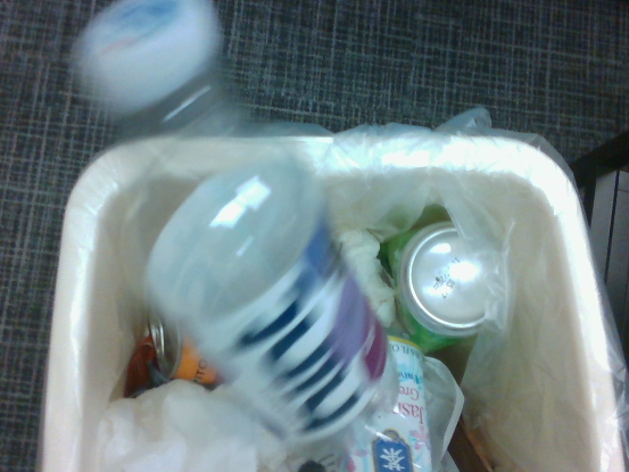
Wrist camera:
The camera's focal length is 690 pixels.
depth at the point at x=580, y=345	314 millimeters
distance camera to the point at x=233, y=149	314 millimeters
farther target (the point at x=82, y=259, the point at x=31, y=185)	The point at x=31, y=185
camera range to the point at x=530, y=94	764 millimeters
range to the point at x=365, y=122	736 millimeters
